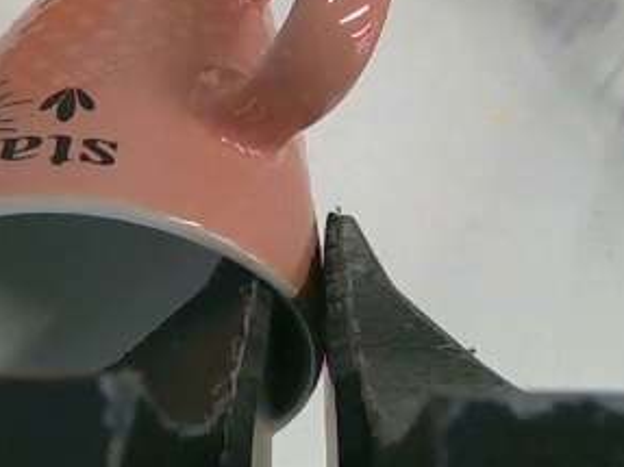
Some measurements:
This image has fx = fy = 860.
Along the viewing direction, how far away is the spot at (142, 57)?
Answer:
Roughly 12.2 cm from the viewpoint.
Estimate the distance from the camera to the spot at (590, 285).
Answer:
Looks like 31.8 cm.
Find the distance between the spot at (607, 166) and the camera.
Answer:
Its depth is about 34.7 cm.
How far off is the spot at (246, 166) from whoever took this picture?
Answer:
The camera is 11.9 cm from the spot at (246, 166).
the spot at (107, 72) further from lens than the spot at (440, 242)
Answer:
No
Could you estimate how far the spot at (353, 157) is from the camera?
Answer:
The depth is 28.0 cm.
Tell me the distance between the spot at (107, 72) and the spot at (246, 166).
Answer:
Looks like 2.4 cm.
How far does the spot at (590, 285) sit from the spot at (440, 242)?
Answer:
Around 6.9 cm.
